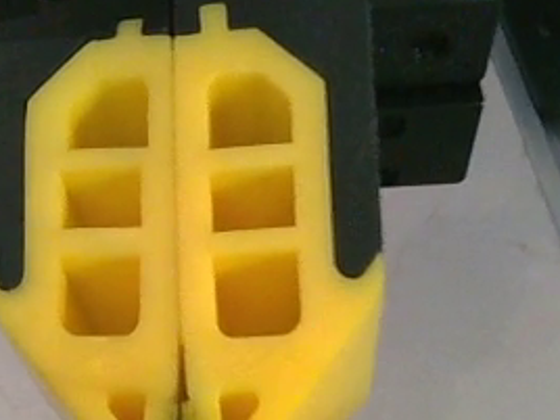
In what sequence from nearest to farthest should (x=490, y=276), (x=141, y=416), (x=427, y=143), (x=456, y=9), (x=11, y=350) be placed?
1. (x=141, y=416)
2. (x=456, y=9)
3. (x=427, y=143)
4. (x=490, y=276)
5. (x=11, y=350)

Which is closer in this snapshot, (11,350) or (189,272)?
(189,272)

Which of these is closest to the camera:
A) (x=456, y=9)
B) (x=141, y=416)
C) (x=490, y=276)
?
(x=141, y=416)

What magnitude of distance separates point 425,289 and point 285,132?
24.9cm

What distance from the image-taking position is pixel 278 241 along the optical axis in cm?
10.0

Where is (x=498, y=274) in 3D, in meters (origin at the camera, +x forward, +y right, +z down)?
(0.344, 0.087, 0.026)

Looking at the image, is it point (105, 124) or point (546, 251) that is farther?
point (546, 251)

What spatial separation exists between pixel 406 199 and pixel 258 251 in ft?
0.91

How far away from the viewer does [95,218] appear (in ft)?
0.35

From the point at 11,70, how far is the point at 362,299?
0.06m

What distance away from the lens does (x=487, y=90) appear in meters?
0.39

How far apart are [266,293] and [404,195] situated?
0.900 ft

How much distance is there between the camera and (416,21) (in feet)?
0.45

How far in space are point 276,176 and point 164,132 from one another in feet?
0.05

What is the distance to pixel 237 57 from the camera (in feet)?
0.35

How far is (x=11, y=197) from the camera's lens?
10.2 cm

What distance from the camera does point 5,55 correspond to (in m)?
0.11

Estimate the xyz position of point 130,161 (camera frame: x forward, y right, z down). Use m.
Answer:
(0.104, -0.019, -0.006)

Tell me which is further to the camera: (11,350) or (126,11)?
(11,350)

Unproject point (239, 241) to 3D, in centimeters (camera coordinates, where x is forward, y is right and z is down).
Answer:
(10.0, -0.5, 0.4)

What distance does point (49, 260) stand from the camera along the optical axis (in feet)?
0.33

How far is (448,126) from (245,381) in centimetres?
7.6

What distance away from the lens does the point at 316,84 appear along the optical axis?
106mm
